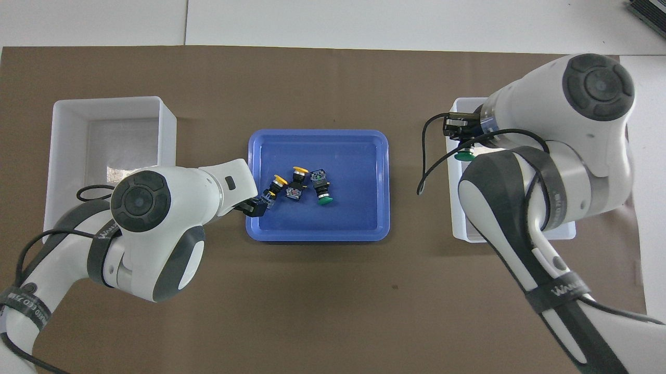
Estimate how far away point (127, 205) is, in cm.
40.9
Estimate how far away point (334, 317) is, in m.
0.844
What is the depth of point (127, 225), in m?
0.406
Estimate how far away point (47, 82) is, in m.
0.925
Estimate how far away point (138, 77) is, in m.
0.922
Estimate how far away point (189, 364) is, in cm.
81.8
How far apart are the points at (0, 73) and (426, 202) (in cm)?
114.9
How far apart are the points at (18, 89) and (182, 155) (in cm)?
46.9
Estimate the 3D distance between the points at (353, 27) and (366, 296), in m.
0.691
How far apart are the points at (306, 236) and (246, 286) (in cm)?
18.6
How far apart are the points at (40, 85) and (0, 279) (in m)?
0.489
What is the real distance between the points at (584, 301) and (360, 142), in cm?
62.4
